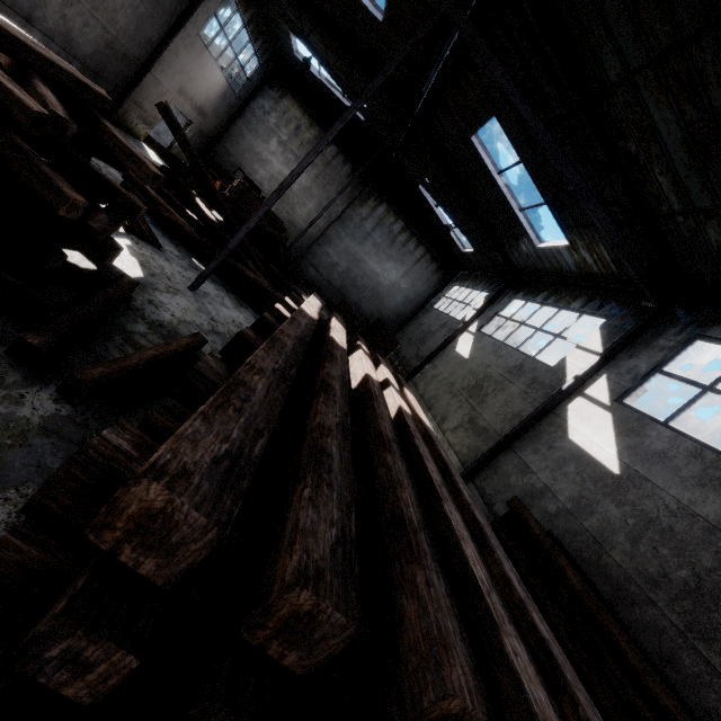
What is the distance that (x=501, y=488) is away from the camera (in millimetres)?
8383

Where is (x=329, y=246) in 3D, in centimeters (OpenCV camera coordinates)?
(-197, -729, 2297)

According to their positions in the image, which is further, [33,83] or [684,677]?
[684,677]

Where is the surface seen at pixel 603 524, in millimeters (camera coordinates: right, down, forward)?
(4170, 2815, 6191)

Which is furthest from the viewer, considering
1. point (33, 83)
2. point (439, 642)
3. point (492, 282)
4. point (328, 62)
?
point (492, 282)

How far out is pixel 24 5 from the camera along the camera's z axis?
8.99 metres

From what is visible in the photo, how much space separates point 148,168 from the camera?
16.2ft

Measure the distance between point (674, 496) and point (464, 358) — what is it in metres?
9.06

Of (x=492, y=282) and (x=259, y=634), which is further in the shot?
(x=492, y=282)

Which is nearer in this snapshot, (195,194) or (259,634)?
(259,634)

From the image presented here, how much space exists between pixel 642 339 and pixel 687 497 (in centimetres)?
417

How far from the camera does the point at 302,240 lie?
2278cm

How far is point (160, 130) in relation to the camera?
18.2 meters

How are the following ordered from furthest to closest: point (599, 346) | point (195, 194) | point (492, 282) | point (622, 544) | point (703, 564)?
point (492, 282), point (195, 194), point (599, 346), point (622, 544), point (703, 564)

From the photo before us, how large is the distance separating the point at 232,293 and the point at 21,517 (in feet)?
26.3

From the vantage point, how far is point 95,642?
36.1 inches

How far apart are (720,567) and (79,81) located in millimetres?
10443

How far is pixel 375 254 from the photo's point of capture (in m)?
23.3

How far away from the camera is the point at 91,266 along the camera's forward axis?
5344 millimetres

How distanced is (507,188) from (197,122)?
16.0 metres

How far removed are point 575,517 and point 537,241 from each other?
31.9 feet

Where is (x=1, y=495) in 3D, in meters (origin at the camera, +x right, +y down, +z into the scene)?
(-2.38, 0.89, 2.39)

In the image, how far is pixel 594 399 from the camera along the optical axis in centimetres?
823
